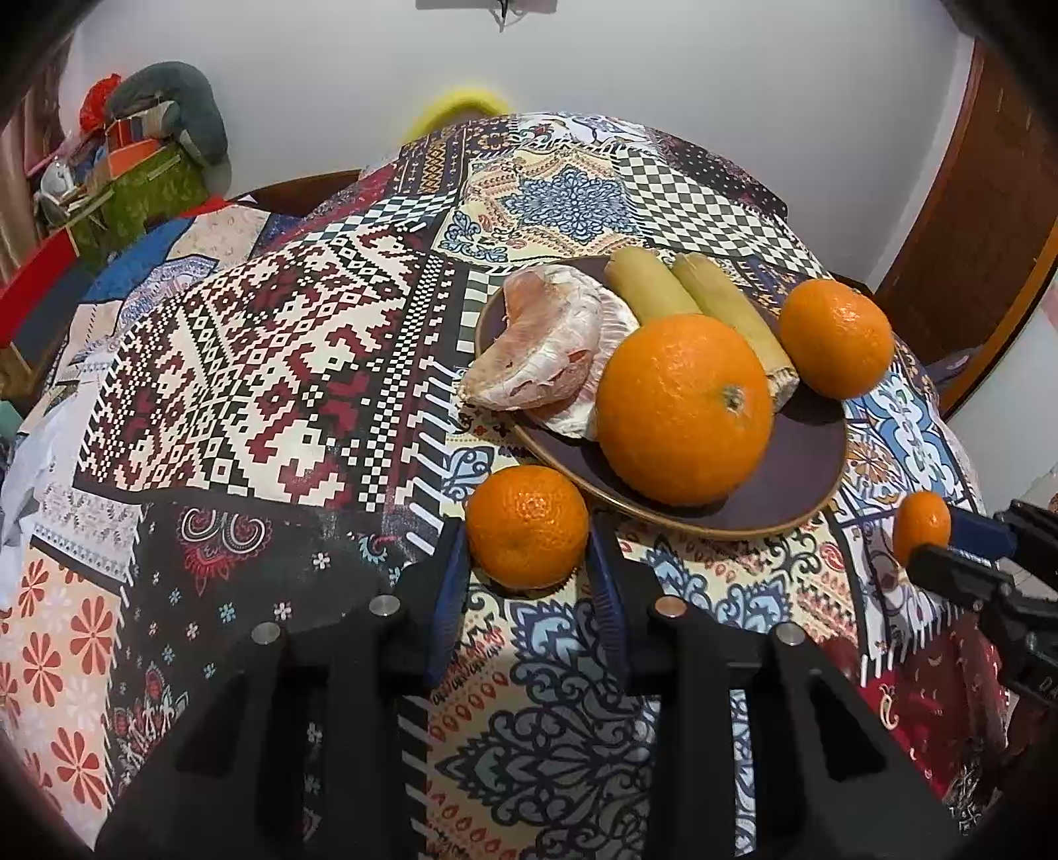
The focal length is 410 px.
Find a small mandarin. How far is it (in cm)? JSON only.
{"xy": [527, 526], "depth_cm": 10.4}
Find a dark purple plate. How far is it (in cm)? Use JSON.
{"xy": [787, 476], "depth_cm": 14.8}
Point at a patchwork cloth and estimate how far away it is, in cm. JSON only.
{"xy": [264, 370], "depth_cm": 15.4}
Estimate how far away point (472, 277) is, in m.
0.243
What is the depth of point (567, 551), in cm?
10.6
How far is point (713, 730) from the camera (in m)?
0.044
